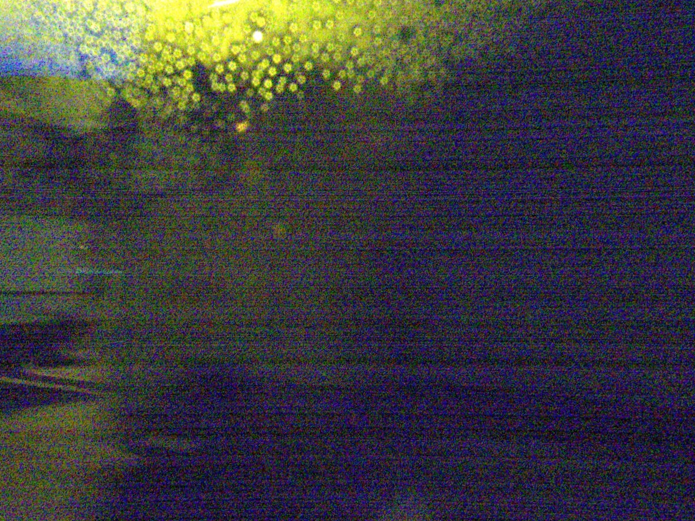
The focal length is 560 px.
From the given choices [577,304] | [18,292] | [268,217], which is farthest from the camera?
[18,292]

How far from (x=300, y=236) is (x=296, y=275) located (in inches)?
12.0

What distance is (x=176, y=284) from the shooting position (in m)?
4.03

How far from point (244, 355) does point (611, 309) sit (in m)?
2.22

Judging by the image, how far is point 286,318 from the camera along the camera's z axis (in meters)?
3.57

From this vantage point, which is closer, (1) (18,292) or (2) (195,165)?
(2) (195,165)

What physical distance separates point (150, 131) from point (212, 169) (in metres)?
0.71

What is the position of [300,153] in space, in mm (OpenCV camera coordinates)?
(-306, -655, 3545)

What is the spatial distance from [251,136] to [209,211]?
0.59 meters

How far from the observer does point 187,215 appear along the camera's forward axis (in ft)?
13.1

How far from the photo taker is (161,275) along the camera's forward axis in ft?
13.4

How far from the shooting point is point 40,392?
302 inches

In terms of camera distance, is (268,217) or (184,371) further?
(184,371)

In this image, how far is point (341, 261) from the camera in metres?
3.37

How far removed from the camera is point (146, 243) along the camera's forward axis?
13.8ft

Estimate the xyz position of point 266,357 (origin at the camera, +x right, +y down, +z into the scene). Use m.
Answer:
(-0.54, 0.62, 3.60)

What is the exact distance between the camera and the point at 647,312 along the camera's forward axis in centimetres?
248

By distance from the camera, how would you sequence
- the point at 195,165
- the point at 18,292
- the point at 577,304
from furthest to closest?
the point at 18,292 > the point at 195,165 > the point at 577,304

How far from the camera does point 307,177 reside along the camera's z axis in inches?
135

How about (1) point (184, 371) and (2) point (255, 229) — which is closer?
(2) point (255, 229)

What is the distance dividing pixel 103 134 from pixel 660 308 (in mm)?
3867

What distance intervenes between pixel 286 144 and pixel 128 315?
190 cm

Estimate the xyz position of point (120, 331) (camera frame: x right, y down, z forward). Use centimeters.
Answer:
(-187, 56, 440)
